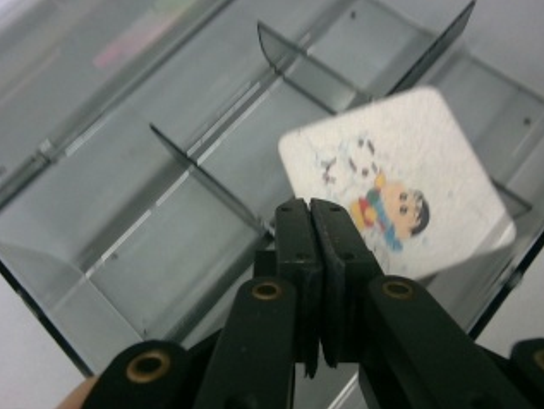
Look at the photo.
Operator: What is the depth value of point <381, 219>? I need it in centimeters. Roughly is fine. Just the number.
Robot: 11
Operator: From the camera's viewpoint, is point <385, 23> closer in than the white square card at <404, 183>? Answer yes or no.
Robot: no
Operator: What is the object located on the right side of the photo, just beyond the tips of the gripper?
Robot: It is a white square card with rounded corners and a cartoon figure printed on it.
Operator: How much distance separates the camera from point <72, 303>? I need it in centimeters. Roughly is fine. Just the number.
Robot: 15
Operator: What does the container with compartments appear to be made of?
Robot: Clear plastic
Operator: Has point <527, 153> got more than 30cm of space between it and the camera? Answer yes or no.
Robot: no
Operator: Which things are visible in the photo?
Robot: A black gripper, a transparent divided container and a white card with a cartoon print
